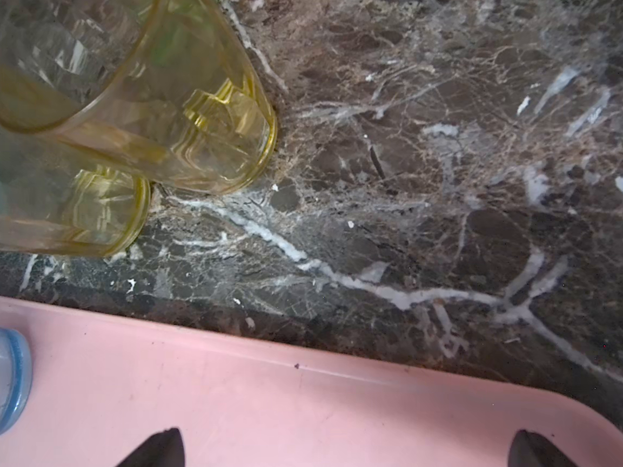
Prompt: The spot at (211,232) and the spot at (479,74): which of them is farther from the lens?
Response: The spot at (211,232)

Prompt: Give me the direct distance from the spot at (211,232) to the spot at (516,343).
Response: 0.155 m

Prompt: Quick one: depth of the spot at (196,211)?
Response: 0.210 m

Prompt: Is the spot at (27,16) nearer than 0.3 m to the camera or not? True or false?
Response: True

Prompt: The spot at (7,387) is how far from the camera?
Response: 0.215 m

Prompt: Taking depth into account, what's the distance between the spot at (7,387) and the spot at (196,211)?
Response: 0.139 m

